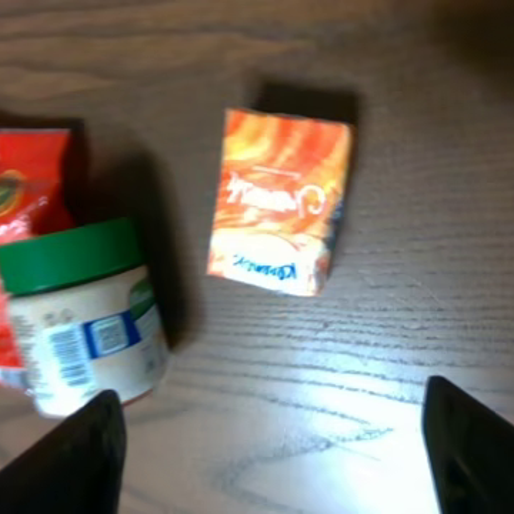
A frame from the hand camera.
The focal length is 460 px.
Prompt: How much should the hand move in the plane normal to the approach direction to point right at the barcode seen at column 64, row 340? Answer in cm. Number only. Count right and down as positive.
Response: [-8.5, 4.4]

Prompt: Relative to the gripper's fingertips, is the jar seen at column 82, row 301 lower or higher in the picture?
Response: higher

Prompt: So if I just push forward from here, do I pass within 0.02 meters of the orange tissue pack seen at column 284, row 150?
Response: no

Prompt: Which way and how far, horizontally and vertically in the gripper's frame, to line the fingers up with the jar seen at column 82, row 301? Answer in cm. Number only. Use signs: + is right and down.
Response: [-7.8, 2.9]

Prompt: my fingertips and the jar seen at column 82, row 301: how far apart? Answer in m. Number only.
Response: 0.129

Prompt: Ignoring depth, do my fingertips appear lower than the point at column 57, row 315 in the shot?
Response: yes

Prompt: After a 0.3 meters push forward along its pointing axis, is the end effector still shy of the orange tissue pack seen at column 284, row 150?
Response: no

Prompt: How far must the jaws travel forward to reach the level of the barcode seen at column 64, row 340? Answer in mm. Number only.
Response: 92

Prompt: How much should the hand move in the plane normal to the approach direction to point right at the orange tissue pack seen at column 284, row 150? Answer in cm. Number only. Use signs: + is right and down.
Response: [0.8, -3.3]

